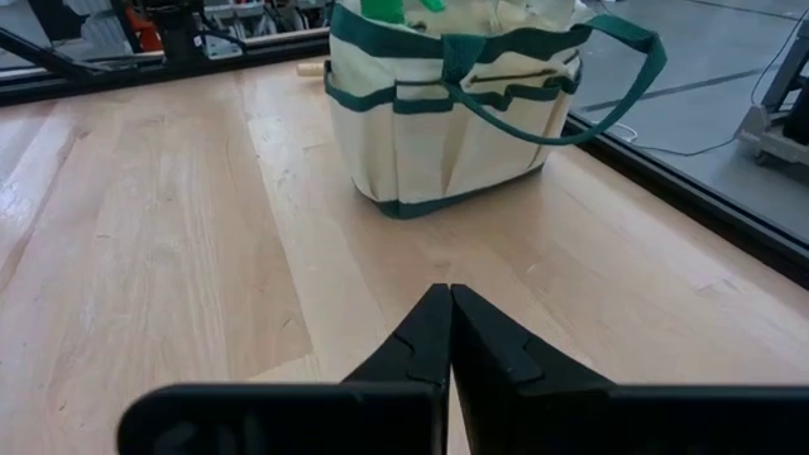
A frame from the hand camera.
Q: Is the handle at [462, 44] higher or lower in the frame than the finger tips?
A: Higher.
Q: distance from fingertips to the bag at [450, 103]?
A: 18.0 centimeters.
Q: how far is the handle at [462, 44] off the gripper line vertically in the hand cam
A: 7.2 centimeters up.
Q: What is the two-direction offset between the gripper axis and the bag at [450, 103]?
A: 1.7 centimeters right / 4.0 centimeters up.
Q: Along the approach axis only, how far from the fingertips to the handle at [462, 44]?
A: 15.2 centimeters.
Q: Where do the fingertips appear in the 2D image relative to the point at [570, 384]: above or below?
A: Above.
